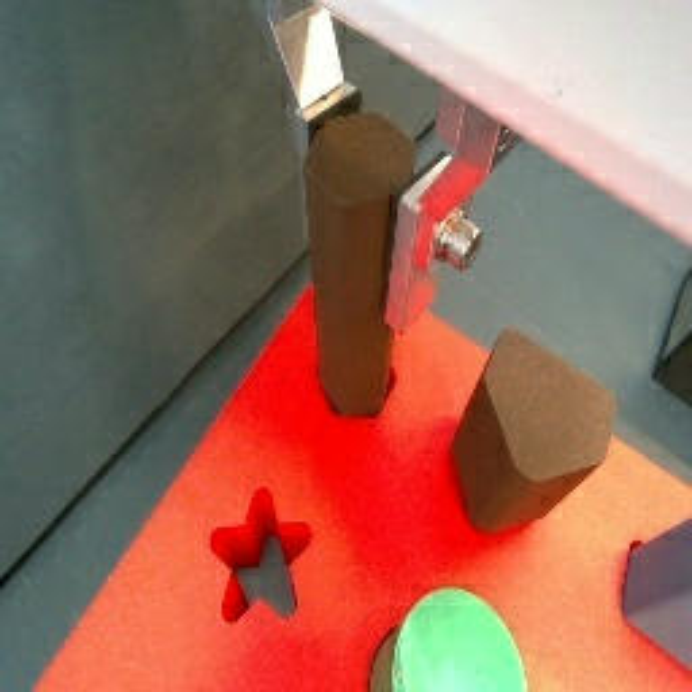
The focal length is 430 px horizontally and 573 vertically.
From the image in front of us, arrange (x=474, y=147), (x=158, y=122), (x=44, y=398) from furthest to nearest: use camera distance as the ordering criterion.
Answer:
1. (x=158, y=122)
2. (x=44, y=398)
3. (x=474, y=147)

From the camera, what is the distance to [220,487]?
0.550ft

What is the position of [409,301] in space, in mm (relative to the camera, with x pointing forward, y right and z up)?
(136, 23, 11)

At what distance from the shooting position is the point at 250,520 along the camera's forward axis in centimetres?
16.7

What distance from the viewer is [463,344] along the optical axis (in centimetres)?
20.8

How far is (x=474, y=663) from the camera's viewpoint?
10.0 centimetres

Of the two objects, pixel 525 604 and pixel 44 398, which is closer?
pixel 525 604

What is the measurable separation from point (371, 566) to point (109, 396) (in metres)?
0.145

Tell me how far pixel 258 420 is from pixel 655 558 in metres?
0.156

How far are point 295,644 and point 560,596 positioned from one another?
0.098 metres

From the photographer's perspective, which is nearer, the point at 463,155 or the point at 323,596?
the point at 463,155

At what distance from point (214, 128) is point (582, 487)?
0.229 metres

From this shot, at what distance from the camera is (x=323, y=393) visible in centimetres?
19.7

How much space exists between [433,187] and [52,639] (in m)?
0.210

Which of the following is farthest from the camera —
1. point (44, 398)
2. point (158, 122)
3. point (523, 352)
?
point (158, 122)

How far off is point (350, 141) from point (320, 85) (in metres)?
0.019

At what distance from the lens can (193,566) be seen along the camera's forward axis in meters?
0.154

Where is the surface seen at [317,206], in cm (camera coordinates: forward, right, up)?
(12.8, -0.6, 3.2)

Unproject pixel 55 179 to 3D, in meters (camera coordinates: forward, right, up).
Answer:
(0.194, -0.131, 0.059)

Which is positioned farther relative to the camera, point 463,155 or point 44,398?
point 44,398

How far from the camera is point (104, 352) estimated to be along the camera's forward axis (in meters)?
0.210

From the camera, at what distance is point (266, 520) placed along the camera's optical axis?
17.2cm

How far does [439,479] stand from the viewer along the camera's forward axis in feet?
0.584
